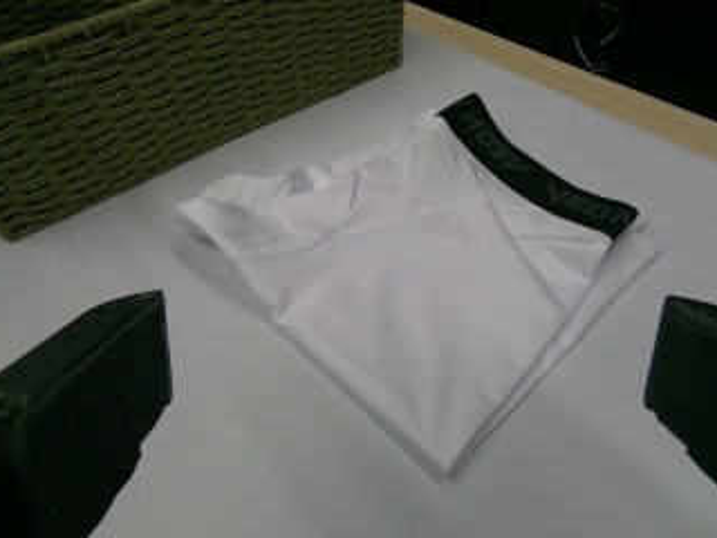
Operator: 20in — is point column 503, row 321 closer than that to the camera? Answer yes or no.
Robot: yes
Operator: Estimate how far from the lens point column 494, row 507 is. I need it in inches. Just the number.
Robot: 8.3
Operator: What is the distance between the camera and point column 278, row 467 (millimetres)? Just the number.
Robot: 230
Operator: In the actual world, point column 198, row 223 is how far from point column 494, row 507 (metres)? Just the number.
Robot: 0.224
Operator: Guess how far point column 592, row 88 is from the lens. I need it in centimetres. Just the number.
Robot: 49.1
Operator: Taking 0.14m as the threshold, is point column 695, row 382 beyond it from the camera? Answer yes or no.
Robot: no
